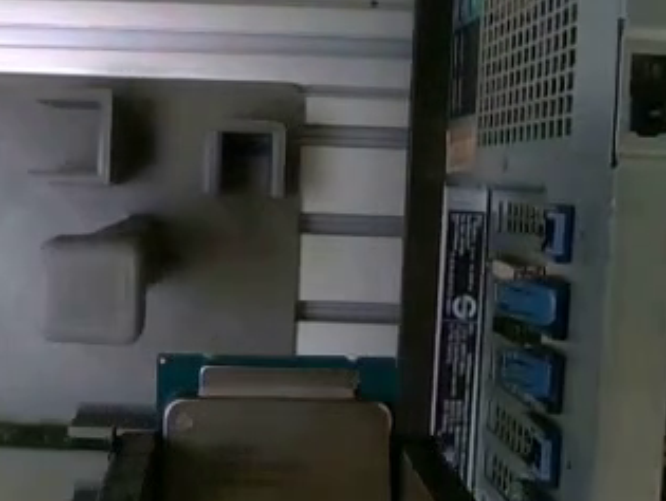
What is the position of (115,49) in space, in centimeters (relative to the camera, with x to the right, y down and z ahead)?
(-9.7, -9.0, 36.0)

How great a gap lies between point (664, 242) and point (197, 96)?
213 mm

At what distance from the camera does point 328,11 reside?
1.215 feet

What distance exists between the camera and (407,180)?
0.368 metres

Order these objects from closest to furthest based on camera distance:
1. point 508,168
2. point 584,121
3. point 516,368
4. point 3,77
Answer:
point 584,121
point 516,368
point 508,168
point 3,77

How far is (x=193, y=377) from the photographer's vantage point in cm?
16.0

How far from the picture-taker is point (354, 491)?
161 millimetres

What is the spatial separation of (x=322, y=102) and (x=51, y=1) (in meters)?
0.129

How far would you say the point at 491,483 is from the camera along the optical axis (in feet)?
1.156

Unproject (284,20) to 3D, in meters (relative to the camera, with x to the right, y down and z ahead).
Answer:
(-0.022, -0.103, 0.368)

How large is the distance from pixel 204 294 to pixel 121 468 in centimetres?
22.9

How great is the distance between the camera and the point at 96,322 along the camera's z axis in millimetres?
227

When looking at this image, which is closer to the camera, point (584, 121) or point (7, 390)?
point (584, 121)

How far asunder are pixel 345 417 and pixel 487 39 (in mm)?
194

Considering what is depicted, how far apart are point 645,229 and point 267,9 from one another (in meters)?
0.212

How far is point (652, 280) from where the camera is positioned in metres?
0.214

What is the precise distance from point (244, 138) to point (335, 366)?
189 millimetres

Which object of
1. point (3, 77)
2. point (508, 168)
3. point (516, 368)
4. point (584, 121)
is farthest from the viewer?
point (3, 77)

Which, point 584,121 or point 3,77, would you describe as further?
point 3,77

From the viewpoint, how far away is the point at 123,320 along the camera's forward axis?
8.94 inches

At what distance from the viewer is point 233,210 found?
367mm

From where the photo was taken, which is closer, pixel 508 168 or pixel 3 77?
pixel 508 168

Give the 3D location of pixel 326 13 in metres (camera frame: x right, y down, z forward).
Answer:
(-0.003, -0.105, 0.370)
